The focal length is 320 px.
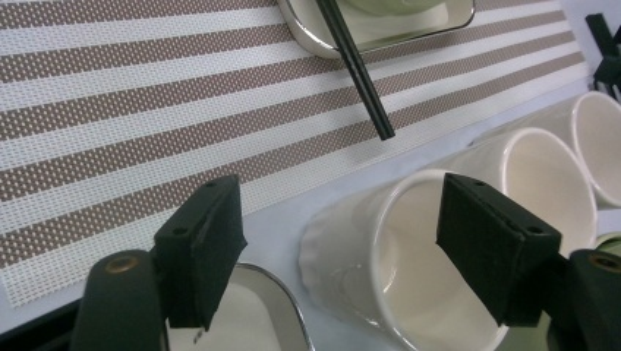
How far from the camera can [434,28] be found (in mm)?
227

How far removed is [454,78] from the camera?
23.0 centimetres

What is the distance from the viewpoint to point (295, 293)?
15.1cm

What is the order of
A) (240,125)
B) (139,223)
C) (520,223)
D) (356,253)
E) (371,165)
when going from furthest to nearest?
(371,165)
(240,125)
(139,223)
(356,253)
(520,223)

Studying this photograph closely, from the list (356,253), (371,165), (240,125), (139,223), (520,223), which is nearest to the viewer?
(520,223)

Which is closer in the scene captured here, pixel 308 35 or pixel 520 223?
pixel 520 223

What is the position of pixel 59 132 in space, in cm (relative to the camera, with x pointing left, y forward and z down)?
(10.1, 12.7, -1.7)

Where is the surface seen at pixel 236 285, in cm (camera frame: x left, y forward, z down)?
(3.2, 13.5, 4.7)

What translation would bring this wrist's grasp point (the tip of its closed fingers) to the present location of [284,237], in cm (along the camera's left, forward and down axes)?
(2.2, 4.1, 2.3)

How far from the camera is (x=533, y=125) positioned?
6.82 inches

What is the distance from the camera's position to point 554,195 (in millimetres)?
157

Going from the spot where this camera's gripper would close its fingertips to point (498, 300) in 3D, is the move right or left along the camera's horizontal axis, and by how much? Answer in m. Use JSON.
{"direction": "right", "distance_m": 0.033}

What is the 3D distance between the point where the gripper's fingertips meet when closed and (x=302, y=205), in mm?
51

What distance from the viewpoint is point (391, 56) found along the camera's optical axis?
0.688 feet

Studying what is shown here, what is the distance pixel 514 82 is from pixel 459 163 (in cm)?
16.1

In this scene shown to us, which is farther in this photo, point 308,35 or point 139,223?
point 308,35

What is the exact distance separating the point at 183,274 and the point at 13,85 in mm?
121

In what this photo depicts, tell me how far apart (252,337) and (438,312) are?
0.079 metres

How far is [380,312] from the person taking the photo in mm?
93

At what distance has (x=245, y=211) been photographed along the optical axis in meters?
0.150

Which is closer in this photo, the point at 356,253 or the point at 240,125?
the point at 356,253

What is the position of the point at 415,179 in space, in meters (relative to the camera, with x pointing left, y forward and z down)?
(-0.034, 0.104, 0.001)

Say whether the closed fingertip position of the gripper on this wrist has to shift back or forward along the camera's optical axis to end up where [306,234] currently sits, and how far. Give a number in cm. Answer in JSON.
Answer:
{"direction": "forward", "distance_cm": 3.8}

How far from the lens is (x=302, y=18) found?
0.601 ft

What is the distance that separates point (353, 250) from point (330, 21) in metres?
0.124

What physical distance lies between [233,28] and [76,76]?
0.076m

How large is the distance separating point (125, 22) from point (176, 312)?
139 millimetres
